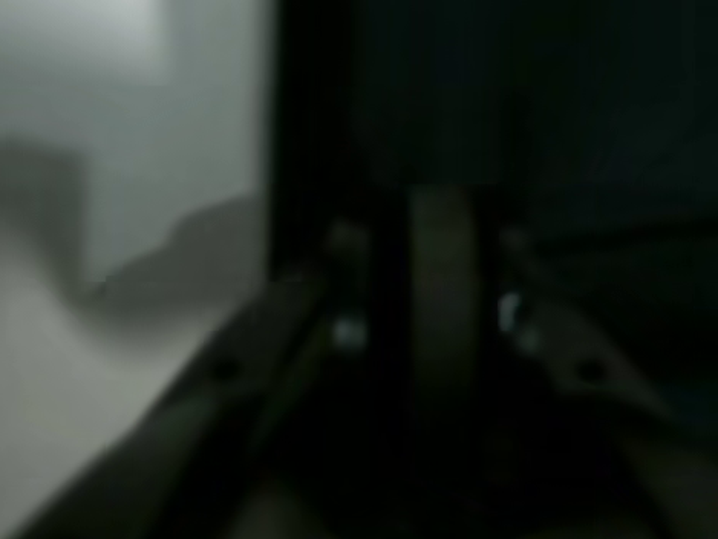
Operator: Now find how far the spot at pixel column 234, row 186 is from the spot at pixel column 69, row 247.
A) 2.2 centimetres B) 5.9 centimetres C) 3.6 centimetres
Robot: C
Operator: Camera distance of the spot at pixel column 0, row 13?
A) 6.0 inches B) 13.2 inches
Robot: A
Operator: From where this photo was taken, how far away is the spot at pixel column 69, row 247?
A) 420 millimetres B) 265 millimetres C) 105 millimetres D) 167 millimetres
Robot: D
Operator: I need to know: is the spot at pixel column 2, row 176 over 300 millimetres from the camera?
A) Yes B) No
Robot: B
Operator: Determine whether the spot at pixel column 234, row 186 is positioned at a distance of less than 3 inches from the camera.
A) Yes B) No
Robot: B
